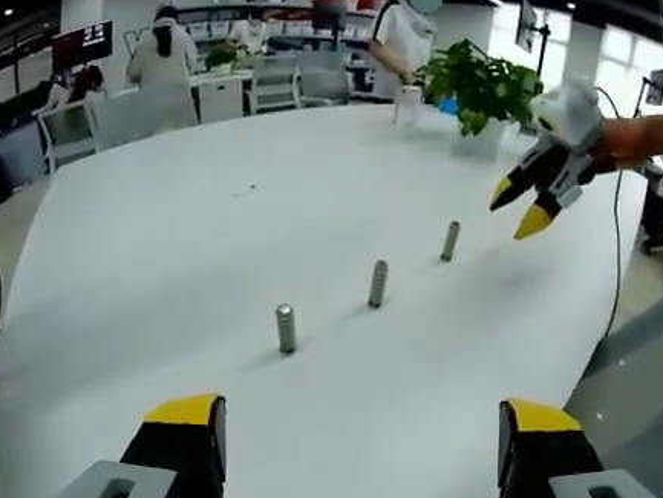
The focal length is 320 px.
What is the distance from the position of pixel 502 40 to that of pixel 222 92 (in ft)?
15.504

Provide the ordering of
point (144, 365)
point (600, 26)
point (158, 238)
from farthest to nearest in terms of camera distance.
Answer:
point (600, 26), point (158, 238), point (144, 365)

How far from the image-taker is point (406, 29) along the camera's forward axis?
135.0cm

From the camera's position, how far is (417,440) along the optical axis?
226mm

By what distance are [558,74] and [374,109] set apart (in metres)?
4.842

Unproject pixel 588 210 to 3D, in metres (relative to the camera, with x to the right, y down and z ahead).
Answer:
(0.635, -0.101, 0.617)

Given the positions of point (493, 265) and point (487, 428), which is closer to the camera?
point (487, 428)

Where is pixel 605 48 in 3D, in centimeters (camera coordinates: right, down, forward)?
(413.3, -323.5, 291.7)

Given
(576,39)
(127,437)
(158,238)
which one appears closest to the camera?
(127,437)

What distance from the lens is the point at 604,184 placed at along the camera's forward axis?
827mm

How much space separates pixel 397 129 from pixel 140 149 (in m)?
0.831

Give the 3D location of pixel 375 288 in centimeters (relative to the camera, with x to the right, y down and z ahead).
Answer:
(4.6, 4.2, 33.7)

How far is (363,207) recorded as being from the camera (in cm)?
54.2

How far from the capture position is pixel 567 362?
0.909ft

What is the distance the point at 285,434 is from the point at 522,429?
8.16 inches

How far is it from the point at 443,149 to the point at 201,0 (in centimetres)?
543.2

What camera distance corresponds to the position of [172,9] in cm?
182.0

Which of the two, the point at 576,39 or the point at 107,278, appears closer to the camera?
the point at 107,278

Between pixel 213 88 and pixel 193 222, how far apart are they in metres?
2.608

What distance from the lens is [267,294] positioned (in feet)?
1.193

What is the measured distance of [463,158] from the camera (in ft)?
2.677

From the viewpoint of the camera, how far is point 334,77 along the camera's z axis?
227.4 cm

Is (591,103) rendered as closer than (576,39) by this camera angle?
Yes
